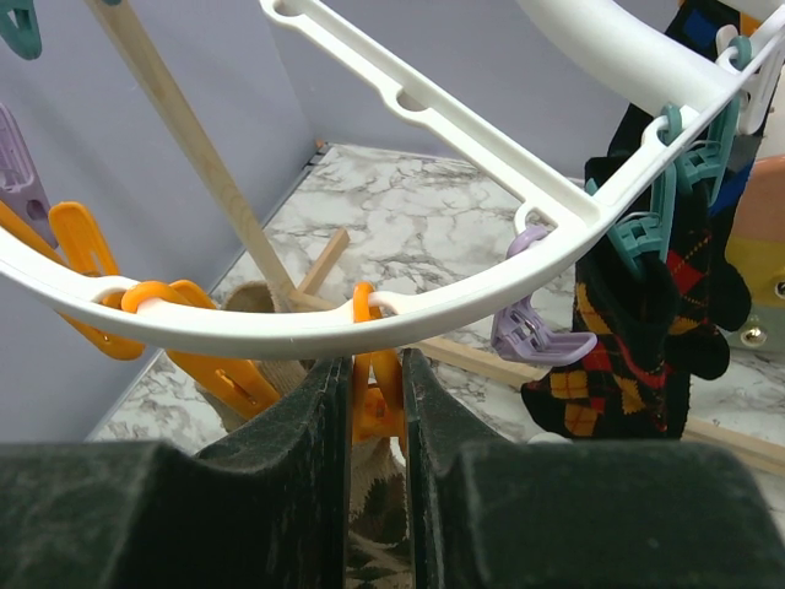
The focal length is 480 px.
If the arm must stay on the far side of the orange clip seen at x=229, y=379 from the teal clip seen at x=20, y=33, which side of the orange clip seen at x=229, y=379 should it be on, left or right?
right
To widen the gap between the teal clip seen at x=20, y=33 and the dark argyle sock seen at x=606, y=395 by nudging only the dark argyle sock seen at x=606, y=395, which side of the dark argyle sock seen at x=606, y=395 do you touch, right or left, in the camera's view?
left
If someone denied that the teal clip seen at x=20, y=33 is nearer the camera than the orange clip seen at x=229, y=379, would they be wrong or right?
right
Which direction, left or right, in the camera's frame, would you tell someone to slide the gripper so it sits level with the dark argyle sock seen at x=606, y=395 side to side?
right
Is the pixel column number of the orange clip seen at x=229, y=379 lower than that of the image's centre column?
yes
